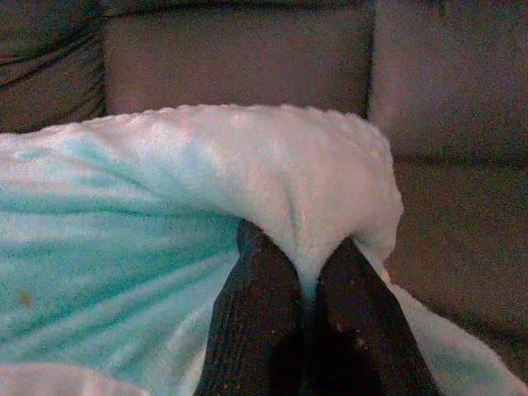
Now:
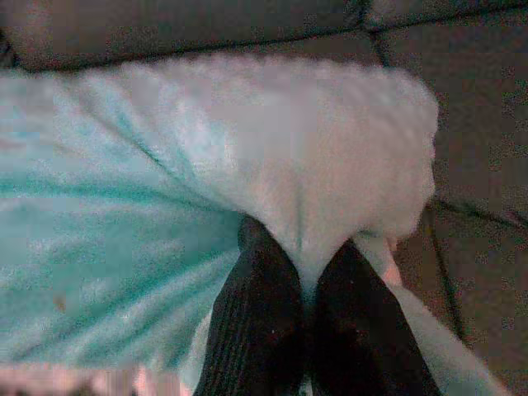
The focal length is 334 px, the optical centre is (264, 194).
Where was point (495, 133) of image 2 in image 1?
[422, 250]
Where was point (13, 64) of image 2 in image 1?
hidden
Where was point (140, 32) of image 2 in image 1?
hidden
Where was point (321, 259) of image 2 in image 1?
moved
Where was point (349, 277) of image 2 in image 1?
on the gripper
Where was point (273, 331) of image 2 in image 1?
on the gripper
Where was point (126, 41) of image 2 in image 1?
hidden
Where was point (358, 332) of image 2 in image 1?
on the gripper
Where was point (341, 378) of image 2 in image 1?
on the gripper
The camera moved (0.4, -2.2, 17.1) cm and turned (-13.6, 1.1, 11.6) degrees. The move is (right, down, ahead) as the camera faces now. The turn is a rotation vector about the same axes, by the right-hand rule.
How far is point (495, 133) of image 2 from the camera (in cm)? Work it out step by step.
Match in image 1: (422, 250)
Lens distortion: small
Without the rotation = (422, 250) rotated by (13.6, -1.1, -11.6) degrees = (414, 139)
Disparity in x = 414 - 495 = -81 px
Pixels from centre = 414 - 264 = 150 px
Depth = (focal length × move right - pixels from centre × move ahead) / disparity = (334 × 0.4 - 150 × 17.1) / (-81) = (133.6 - 2565) / (-81) = -2431.4 / (-81) = 30.0 cm
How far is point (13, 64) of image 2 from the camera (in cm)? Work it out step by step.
Match in image 1: hidden, so can't triangulate
Depth ≈ 48.8 cm
